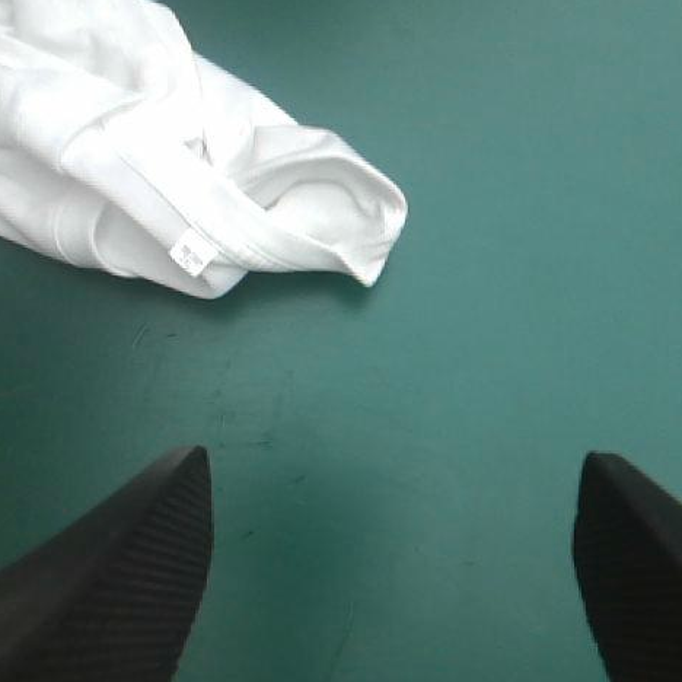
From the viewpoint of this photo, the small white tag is 31.3 centimeters away.
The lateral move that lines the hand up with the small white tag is 8.6 centimeters to the left.
